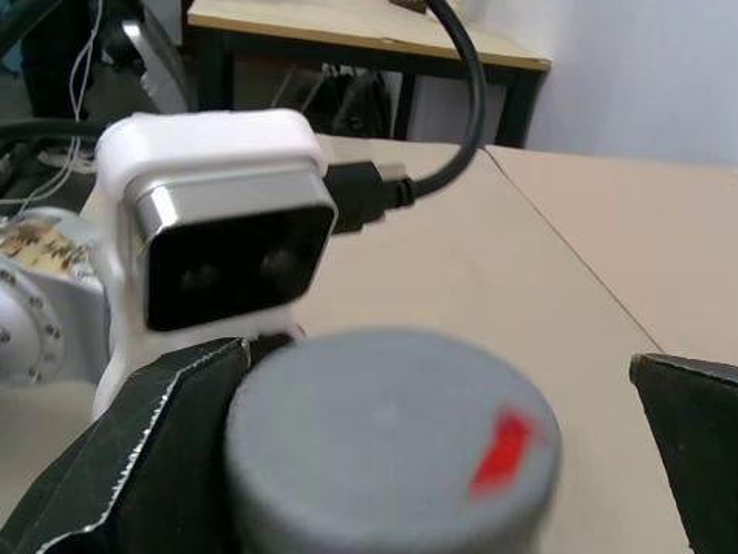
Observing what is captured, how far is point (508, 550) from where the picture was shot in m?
0.078

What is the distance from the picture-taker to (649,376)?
3.65 inches

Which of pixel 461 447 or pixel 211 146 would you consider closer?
pixel 461 447

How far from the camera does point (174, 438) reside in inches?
2.73

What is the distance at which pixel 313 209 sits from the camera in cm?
13.2

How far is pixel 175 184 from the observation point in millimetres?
118

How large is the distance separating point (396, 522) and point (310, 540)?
0.010 metres

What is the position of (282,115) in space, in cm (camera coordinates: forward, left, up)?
(13.8, 1.9, 3.6)

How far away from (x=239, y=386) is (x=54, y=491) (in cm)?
3.5

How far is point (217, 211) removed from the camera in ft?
0.391

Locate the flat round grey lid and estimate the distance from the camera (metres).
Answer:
[389,429], 0.081 metres

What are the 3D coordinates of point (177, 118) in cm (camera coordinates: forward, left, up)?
(12.8, 3.9, 3.2)

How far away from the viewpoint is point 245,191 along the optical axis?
12.4 centimetres

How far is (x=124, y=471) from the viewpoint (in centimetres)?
6.1

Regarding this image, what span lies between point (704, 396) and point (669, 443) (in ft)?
0.038

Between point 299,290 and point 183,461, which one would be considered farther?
point 299,290

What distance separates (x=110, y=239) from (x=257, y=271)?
3.2 cm

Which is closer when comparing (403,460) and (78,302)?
(403,460)
